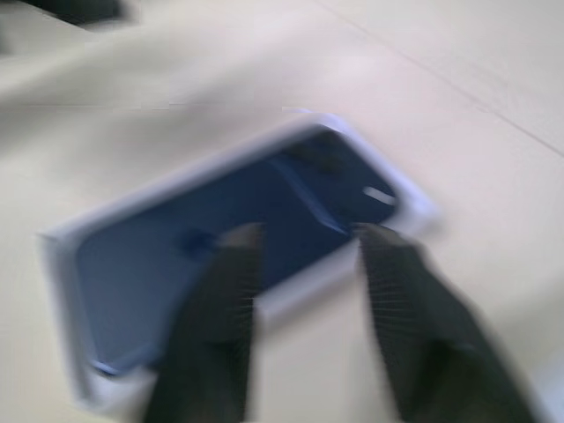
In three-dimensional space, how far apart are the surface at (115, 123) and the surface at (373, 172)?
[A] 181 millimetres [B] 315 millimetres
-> A
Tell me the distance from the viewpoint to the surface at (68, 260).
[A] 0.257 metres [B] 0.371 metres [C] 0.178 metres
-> C
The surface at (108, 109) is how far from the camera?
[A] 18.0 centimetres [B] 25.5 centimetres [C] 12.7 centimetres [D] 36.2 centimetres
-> B
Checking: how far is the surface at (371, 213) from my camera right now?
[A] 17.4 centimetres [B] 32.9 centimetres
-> A
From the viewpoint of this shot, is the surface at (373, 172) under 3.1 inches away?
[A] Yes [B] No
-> B
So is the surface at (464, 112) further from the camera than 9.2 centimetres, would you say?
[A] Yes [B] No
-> A
